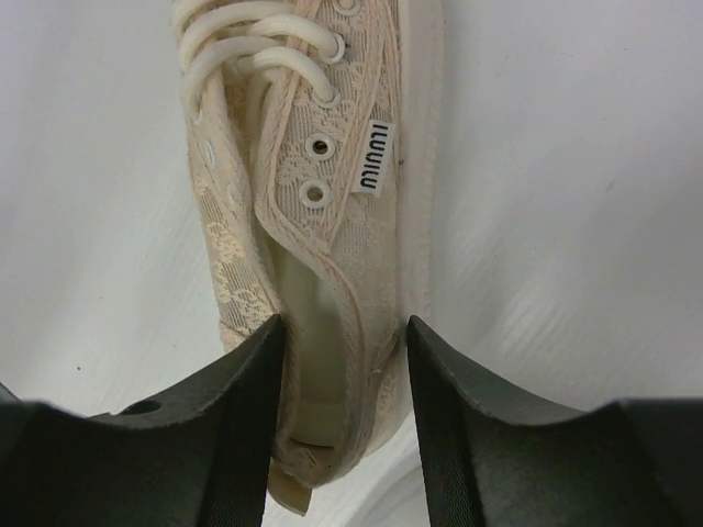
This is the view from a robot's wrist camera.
How far does the camera sit from pixel x=69, y=294? Measure in inches.
Answer:
Looks like 9.7 inches.
How far does the camera sit from pixel x=270, y=506? Measure in inches.
Answer:
Looks like 8.9 inches.
How far does the camera sit from pixel x=199, y=447? Measure in inches.
Answer:
Looks like 2.6 inches.
How far does the camera sit from pixel x=477, y=113? Measure in inches.
Answer:
Looks like 6.8 inches.
